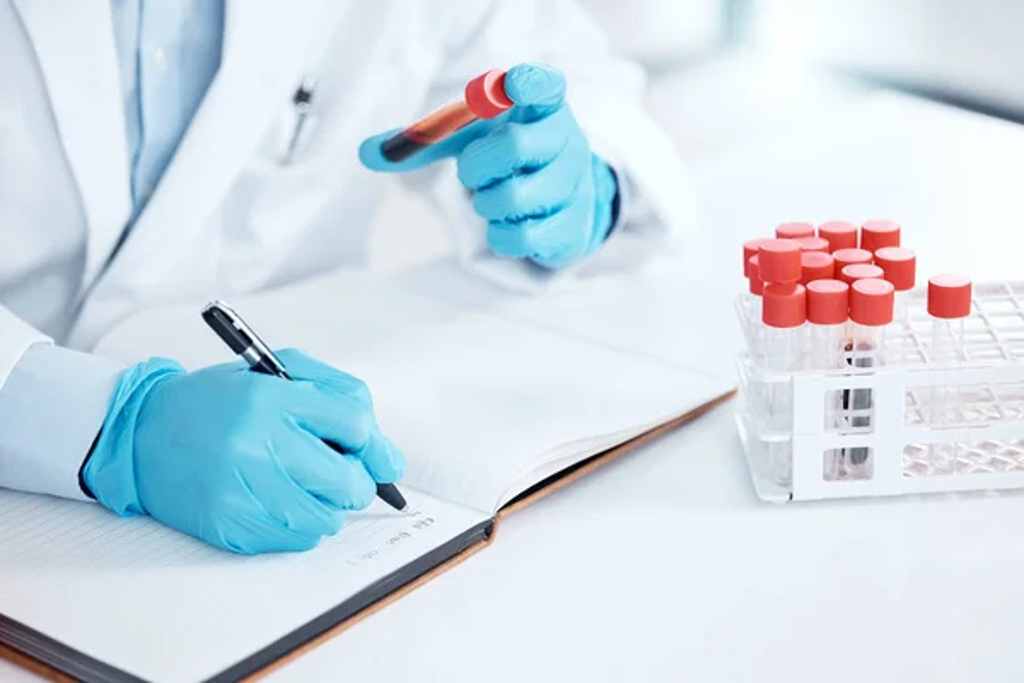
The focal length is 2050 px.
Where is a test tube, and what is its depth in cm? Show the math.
Pixel: (866, 356)
Opposite edges: (855, 478), (874, 279)
Size in pixels = √((874 − 855)² + (478 − 279)²) = 200 px
True size ≈ 9.1 cm
Depth = focal length × true size ÷ size in pixels = 2050 × 9.1 ÷ 200 = 93.3 cm
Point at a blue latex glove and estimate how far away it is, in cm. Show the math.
Pixel: (243, 453)
Opposite edges: (96, 449), (403, 460)
Size in pixels = √((403 − 96)² + (460 − 449)²) = 307 px
True size ≈ 13.6 cm
Depth = focal length × true size ÷ size in pixels = 2050 × 13.6 ÷ 307 = 90.8 cm
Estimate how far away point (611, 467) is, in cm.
99.4
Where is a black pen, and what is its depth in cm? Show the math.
Pixel: (270, 366)
Opposite edges: (209, 304), (403, 509)
Size in pixels = √((403 − 209)² + (509 − 304)²) = 282 px
True size ≈ 12.8 cm
Depth = focal length × true size ÷ size in pixels = 2050 × 12.8 ÷ 282 = 93.0 cm
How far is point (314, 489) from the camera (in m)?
0.900
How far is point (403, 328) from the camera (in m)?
1.134
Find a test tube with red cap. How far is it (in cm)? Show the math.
Pixel: (782, 362)
Opposite edges: (780, 484), (785, 284)
Size in pixels = √((785 − 780)² + (484 − 284)²) = 200 px
True size ≈ 9.3 cm
Depth = focal length × true size ÷ size in pixels = 2050 × 9.3 ÷ 200 = 95.3 cm
